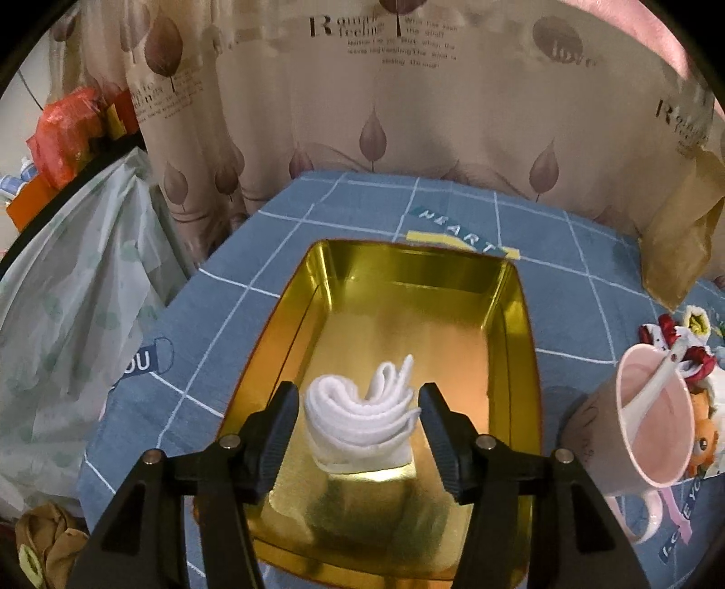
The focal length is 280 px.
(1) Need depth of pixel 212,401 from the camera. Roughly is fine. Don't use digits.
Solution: one hundred ninety-seven millimetres
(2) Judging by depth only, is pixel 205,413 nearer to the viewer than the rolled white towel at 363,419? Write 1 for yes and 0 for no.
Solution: 0
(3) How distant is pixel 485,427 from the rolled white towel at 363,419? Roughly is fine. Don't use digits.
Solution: one hundred seventeen millimetres
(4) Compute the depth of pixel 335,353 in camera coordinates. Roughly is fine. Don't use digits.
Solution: two hundred eighteen millimetres
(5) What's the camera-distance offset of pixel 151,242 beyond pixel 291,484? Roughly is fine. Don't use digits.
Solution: three hundred thirty-eight millimetres
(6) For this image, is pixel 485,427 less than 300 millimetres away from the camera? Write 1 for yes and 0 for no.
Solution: 1
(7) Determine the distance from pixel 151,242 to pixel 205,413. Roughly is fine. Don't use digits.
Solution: five hundred twenty millimetres
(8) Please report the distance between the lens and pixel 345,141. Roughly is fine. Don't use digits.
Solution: four hundred eleven millimetres
